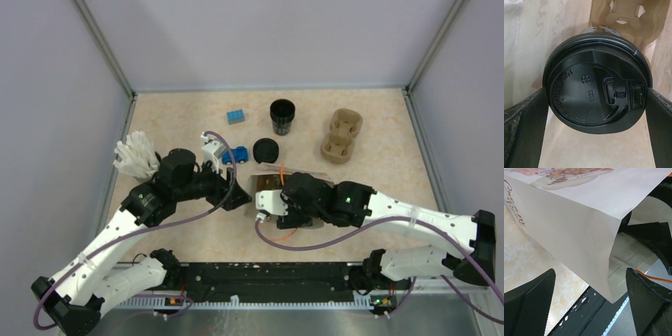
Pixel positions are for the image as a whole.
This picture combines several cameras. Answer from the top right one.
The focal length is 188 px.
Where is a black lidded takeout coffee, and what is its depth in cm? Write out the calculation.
Pixel: (596, 85)
Edge pixels: (543, 79), (650, 87)
Span in pixels = √((650 − 543)² + (87 − 79)²) = 107 px
True span ≈ 8.2 cm
Distance from the camera = focal length × true span / span in pixels = 188 × 8.2 / 107 = 14.4 cm
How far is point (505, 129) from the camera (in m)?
0.075
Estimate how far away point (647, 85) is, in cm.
14.3
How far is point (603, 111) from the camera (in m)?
0.148
